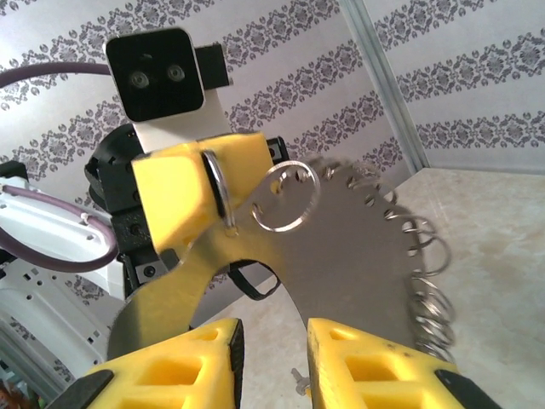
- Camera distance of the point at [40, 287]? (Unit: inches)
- 15.3 in
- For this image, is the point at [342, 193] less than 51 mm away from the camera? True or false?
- false
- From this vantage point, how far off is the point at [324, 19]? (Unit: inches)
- 30.7 in
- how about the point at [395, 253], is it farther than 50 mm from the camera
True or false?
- true
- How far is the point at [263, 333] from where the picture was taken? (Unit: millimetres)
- 611 mm
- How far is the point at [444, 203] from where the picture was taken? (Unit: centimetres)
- 67.5 cm
